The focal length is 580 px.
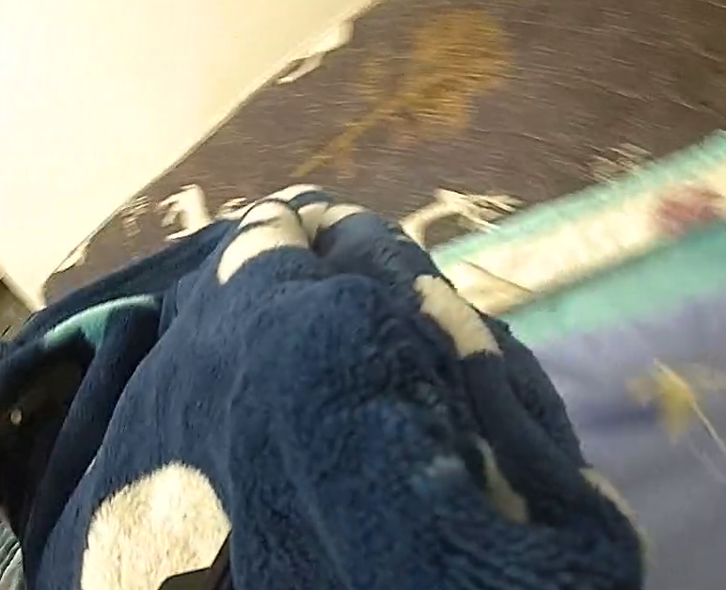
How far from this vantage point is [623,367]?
424mm

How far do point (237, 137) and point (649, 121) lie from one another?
789 mm

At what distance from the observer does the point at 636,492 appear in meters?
0.303

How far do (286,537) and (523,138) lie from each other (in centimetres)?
80.6

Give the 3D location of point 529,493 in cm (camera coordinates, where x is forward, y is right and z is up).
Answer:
(7.8, 2.4, -2.8)

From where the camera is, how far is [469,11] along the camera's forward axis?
88.5 cm

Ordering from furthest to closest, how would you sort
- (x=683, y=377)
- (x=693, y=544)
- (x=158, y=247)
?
1. (x=158, y=247)
2. (x=683, y=377)
3. (x=693, y=544)

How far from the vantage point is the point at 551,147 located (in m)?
0.770

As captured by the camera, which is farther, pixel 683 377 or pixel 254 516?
pixel 683 377

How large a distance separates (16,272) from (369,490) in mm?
1934

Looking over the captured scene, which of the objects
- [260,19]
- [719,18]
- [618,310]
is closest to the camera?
[618,310]

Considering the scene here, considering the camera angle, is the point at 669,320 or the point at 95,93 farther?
the point at 95,93

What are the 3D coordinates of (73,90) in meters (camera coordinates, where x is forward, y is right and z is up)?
(1.266, -0.722, 0.531)

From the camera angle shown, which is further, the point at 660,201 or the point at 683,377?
the point at 660,201

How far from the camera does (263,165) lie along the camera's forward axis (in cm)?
111.0

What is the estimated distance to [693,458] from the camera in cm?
29.1

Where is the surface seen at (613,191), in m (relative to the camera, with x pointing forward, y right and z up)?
(0.667, 0.306, 0.136)

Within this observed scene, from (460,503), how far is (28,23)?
1.594m

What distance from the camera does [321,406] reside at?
0.087 m

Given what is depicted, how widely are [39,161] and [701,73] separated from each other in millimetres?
1539

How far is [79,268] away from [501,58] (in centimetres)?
114.3

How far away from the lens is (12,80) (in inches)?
50.59

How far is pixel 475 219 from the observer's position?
0.774 meters
